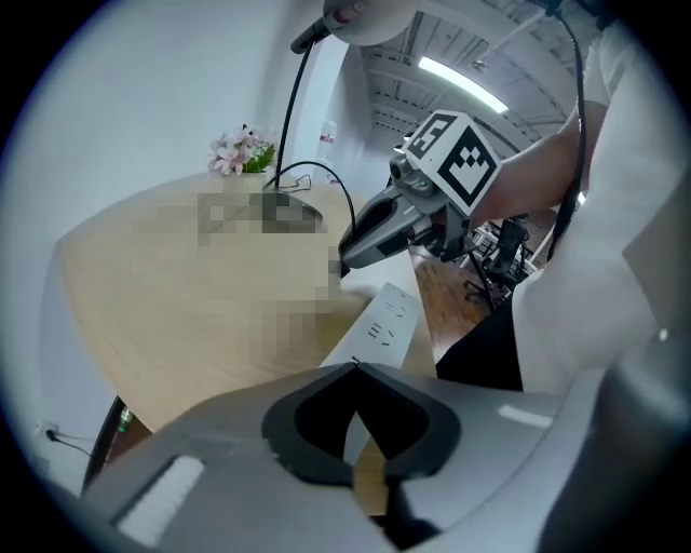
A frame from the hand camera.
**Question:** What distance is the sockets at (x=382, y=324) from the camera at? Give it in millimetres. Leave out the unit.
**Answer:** 158

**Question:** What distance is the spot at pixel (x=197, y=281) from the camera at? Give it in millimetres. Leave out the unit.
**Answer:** 151

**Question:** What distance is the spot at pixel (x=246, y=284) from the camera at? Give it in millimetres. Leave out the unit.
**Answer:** 175

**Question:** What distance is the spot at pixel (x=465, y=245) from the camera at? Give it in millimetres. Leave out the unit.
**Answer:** 182

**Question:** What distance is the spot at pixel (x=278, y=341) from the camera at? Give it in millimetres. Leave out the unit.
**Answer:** 141

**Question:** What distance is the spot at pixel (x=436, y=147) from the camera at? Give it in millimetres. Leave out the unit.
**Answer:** 116

